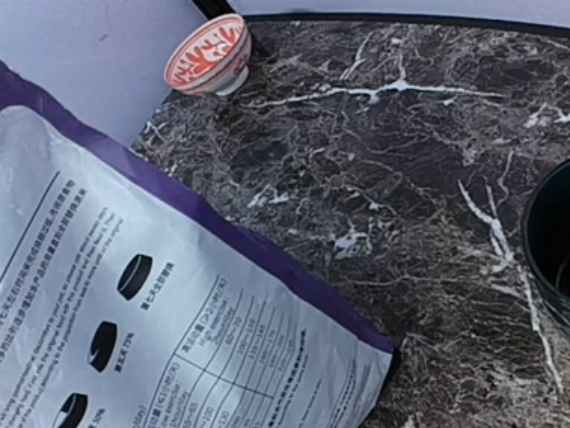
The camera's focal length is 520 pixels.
[request] Need depth of point (x=516, y=115) from the camera. Report lengths in cm. Use a full sentence.
[reply] Point (x=516, y=115) is at a depth of 36.7 cm.
[request] Distance of point (x=18, y=32) from the lens? Report lengths in cm. Use a full sentence.
[reply] The camera is separated from point (x=18, y=32) by 57.6 cm.
[request] Guess how far point (x=430, y=65) is from the lens. Report lengths in cm. Use a full sentence.
[reply] In this image, the depth of point (x=430, y=65) is roughly 44.6 cm.
[request] Which object has the greater depth, point (x=347, y=198) or point (x=352, y=94)? Use a full sentence.
[reply] Of point (x=347, y=198) and point (x=352, y=94), the camera is farther from point (x=352, y=94).
[request] Measure the straight-line distance from point (x=347, y=198) to point (x=395, y=231). Report lengths in cm. Use a full sentence.
[reply] The distance from point (x=347, y=198) to point (x=395, y=231) is 5.8 cm.
[request] whether point (x=21, y=9) is farther from the viewer than point (x=395, y=231)
[reply] yes
[request] What's the as-the-crow-flies distance from point (x=352, y=94) to point (x=18, y=32)? Report lengths in cm. Use a full sentence.
[reply] A string stretched from point (x=352, y=94) to point (x=18, y=32) would measure 43.0 cm.
